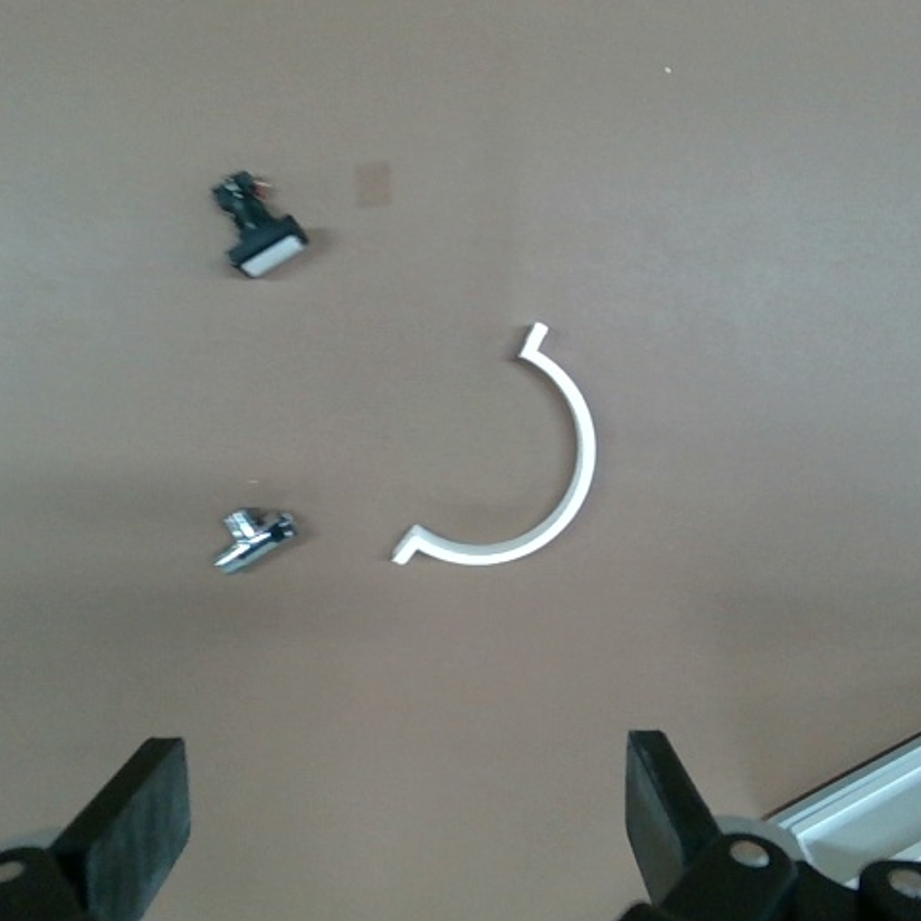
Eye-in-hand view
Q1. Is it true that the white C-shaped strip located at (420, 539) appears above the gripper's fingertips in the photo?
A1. Yep

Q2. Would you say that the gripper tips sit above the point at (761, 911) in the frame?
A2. Yep

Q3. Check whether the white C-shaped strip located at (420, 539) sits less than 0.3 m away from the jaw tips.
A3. Nope

